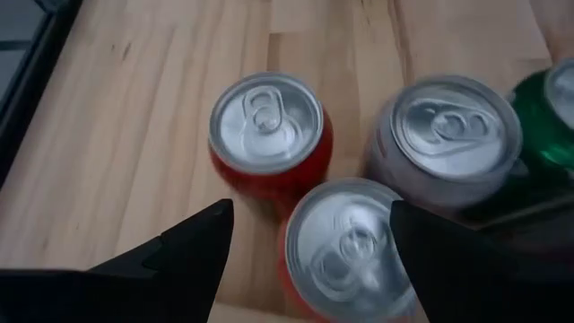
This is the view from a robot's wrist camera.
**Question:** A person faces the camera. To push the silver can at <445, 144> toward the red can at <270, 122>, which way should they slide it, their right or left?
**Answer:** right

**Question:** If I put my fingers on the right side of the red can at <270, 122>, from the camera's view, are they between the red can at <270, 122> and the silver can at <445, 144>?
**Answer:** yes

